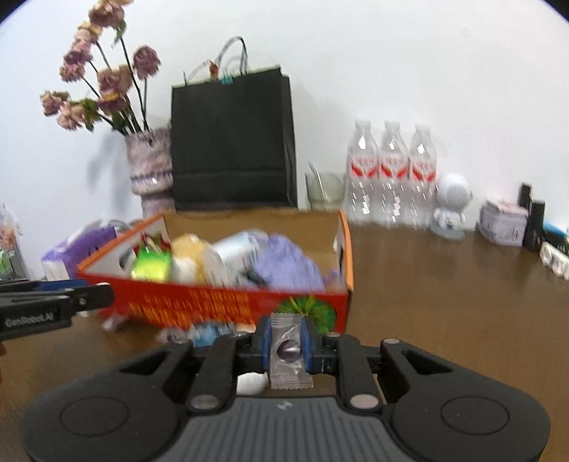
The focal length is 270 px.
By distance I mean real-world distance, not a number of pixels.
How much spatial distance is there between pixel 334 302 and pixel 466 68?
59.0cm

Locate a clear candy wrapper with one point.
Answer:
(289, 354)

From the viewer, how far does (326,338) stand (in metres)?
0.098

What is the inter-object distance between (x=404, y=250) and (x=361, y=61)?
1.303 ft

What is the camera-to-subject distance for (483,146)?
46.9 centimetres

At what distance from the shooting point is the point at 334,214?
41.7 centimetres

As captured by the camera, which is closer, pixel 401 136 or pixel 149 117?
pixel 401 136

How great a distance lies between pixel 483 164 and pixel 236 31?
2.081 feet

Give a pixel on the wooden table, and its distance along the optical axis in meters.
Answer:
(449,287), 0.323 meters

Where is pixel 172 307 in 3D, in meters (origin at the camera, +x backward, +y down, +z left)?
(-0.248, 0.074, 0.113)

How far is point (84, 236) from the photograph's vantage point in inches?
14.22

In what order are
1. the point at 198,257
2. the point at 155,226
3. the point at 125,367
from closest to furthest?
the point at 125,367, the point at 198,257, the point at 155,226

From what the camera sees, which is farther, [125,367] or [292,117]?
[292,117]

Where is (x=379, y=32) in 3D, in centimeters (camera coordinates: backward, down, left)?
(-44.0, -43.0, -19.9)

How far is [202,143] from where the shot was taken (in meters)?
0.507

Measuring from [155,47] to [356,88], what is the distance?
0.525 m

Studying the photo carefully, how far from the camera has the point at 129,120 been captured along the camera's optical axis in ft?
1.649

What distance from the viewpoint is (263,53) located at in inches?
20.17

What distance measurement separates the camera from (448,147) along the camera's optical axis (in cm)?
49.5
